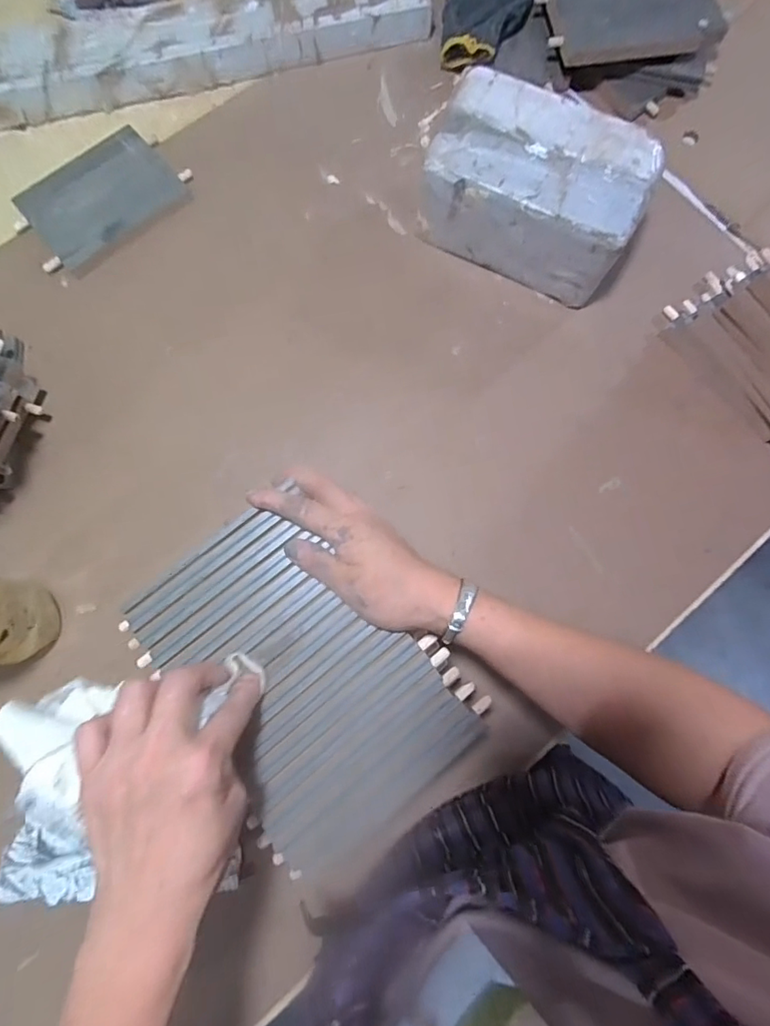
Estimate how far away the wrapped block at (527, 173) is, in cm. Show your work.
Endpoints: (431, 136), (637, 230)
Actual span: about 22.7 cm
Span in the image = sqrt((637 - 431)^2 + (230 - 136)^2) = 226 px
Focal length: about 500 px
Distance from the camera = focal length * actual span / span in the image = 500 * 22.7 / 226 = 50.2 cm
